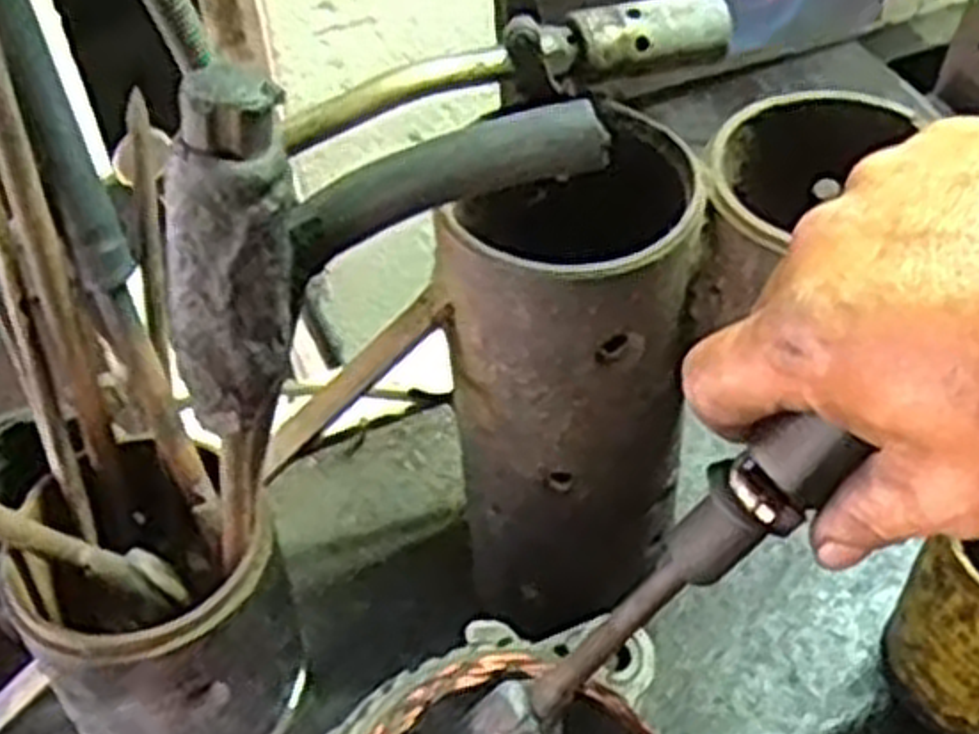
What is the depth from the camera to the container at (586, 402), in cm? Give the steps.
Edges: (600, 101), (600, 612)
Real span across the view ≈ 19.6 cm
Span in pixels = 612 − 101 = 511 px
Focal length ≈ 1250 px
Depth = focal length × real span / span in pixels = 1250 × 19.6 / 511 = 47.9 cm
